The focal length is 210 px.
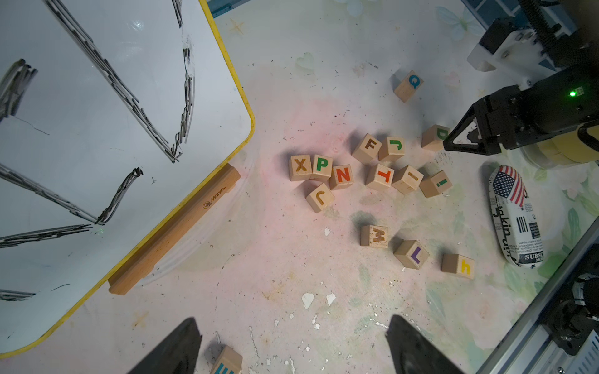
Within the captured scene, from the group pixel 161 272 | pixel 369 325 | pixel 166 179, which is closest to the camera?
pixel 166 179

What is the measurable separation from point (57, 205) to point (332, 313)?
0.328 metres

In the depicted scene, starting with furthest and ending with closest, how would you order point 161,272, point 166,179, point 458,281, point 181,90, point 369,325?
point 458,281 → point 369,325 → point 161,272 → point 166,179 → point 181,90

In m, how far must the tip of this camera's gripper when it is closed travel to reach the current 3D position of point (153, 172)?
0.203

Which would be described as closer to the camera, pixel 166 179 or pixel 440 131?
pixel 166 179

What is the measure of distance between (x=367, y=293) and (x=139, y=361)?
0.327 metres

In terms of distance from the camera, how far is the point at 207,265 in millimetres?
302

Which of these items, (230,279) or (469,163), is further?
(469,163)

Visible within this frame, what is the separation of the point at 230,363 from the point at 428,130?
45.2 centimetres

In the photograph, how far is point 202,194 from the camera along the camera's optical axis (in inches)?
10.40

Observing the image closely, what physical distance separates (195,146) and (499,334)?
53.2 centimetres

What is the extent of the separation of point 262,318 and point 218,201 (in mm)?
170

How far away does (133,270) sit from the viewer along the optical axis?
0.240 m

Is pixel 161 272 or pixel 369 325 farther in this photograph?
pixel 369 325

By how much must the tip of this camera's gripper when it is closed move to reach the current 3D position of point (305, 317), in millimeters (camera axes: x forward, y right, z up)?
(212, 19, -111)

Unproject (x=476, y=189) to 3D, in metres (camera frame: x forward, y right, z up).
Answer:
(0.382, 0.334, 0.018)

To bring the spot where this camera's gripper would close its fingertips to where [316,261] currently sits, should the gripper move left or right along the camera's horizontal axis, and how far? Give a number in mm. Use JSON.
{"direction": "right", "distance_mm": 36}

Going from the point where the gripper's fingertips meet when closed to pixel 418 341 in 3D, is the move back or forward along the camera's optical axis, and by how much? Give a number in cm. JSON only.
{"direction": "back", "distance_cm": 2.2}

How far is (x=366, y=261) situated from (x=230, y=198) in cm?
23.3

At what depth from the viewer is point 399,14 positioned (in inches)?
16.80

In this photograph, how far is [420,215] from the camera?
0.358m

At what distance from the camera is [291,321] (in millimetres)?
304

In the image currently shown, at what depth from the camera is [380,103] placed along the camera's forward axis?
1.263 feet

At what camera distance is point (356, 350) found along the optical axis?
0.309 m

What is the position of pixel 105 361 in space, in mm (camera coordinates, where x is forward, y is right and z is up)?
(268, -241, -193)

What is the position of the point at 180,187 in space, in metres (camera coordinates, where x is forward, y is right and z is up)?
(0.245, -0.132, 0.014)

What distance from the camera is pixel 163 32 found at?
0.165 metres
